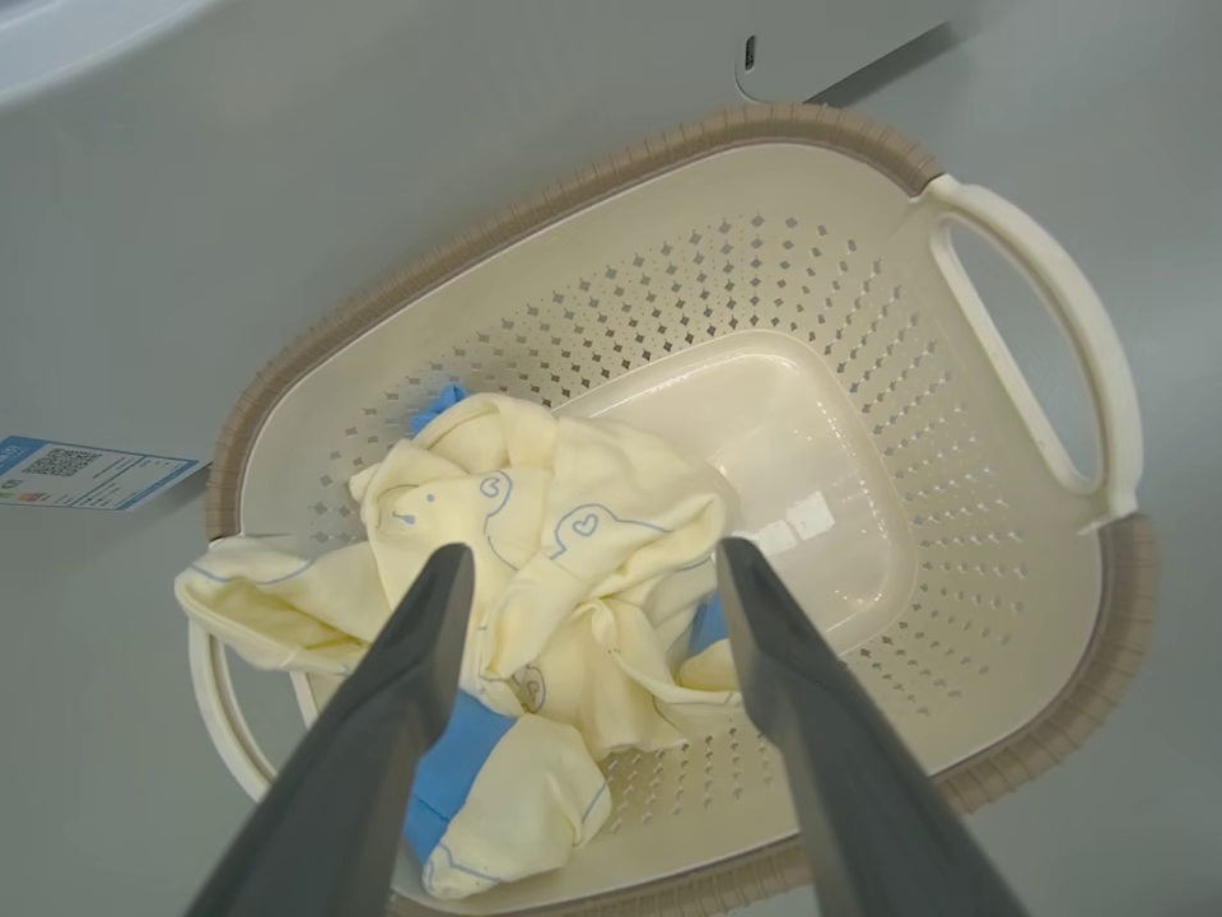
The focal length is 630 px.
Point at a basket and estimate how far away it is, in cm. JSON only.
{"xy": [719, 297], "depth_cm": 28.4}
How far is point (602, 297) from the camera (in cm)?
27.0
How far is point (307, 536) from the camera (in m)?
0.252
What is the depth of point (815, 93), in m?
0.310
